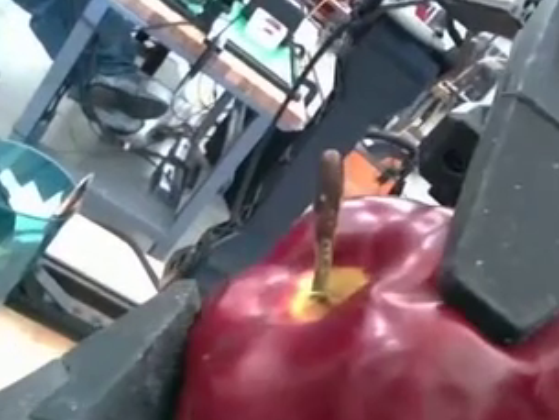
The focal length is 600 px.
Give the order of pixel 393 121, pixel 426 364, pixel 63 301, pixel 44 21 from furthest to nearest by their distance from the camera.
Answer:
pixel 44 21 > pixel 63 301 > pixel 393 121 > pixel 426 364

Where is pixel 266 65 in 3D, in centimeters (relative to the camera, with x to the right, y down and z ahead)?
(-4.0, -47.8, 196.8)

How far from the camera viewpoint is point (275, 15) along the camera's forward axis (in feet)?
7.675

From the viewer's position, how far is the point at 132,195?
207.1 cm

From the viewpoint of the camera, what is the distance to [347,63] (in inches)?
18.86

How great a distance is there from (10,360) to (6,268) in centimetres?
11.3

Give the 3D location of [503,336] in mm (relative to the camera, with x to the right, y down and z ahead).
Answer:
(29, 16, 76)

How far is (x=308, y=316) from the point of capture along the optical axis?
0.283ft

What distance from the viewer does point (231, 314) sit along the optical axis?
3.55 inches

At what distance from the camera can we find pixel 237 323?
0.088 meters

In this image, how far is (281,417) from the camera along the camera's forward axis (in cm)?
7.7

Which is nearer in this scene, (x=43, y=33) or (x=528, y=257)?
(x=528, y=257)

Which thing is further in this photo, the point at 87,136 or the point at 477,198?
the point at 87,136

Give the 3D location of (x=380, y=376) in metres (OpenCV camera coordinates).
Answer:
(0.013, 0.021, 0.074)

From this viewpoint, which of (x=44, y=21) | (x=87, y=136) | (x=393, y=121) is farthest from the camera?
(x=87, y=136)

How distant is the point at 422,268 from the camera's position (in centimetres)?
8.5

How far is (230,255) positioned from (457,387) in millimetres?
465

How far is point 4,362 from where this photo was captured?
1.648 feet

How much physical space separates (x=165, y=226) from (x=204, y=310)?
198.9cm

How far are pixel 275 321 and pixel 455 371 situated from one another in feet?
0.087

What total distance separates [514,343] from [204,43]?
5.756ft

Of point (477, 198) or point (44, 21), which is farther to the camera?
point (44, 21)
